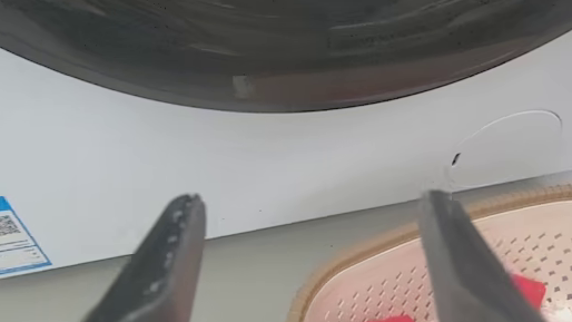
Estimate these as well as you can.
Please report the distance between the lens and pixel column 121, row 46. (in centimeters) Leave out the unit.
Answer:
30.6
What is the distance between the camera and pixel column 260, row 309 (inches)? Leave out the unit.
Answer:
20.1
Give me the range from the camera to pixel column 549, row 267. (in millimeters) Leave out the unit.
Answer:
465
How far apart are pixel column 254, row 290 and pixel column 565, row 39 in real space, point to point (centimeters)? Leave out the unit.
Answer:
34.8
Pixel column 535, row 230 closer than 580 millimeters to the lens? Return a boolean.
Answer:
True
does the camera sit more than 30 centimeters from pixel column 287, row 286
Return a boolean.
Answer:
True
